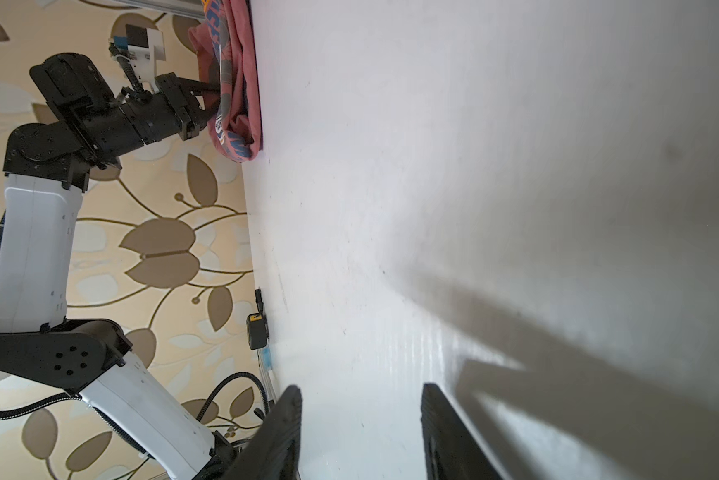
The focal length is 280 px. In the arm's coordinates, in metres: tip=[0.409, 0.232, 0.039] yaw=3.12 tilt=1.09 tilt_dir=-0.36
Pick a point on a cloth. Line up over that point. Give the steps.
Cloth: at (223, 42)
Where the gripper would land: (425, 372)
Gap right in the picture ~ -0.342 m
Gap up in the picture ~ 0.241 m
Picture right, in the arm's axes = (cos(yaw), sin(yaw)) = (cos(3.12), sin(3.12)) = (-1.000, 0.022)
Picture up, in the arm's axes = (-sin(yaw), cos(yaw)) = (-0.022, -1.000)
Move = gap right * picture right + gap up * picture up = -0.342 * (-1.000, 0.022) + 0.241 * (-0.022, -1.000) = (0.337, -0.249) m
New position = tip + move = (0.409, 0.232) + (0.337, -0.249) = (0.746, -0.017) m
Length of the move = sqrt(0.337**2 + (-0.249)**2) = 0.419 m
Lined up before the move (within 0.02 m)? 0.419 >= 0.02, so no
